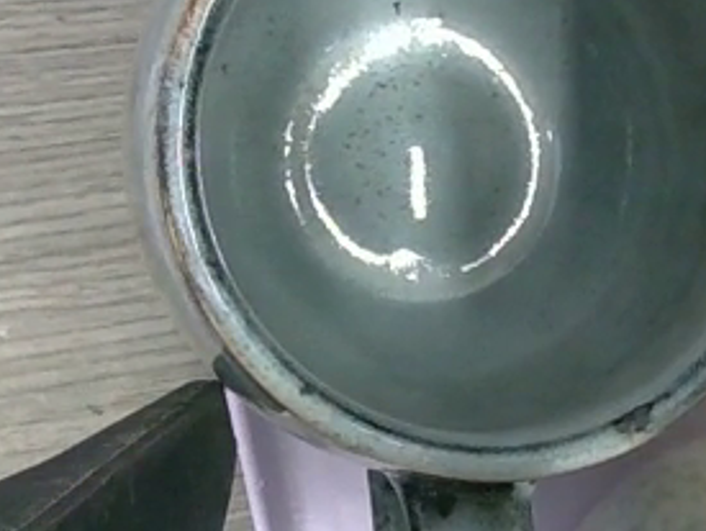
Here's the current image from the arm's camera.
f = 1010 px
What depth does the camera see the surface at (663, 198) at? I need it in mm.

148 mm

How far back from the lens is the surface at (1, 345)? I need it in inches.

8 in

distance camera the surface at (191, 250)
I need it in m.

0.12 m

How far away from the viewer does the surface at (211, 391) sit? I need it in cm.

15 cm

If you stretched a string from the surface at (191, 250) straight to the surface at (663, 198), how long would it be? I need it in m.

0.07 m

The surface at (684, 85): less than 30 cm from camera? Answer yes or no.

yes

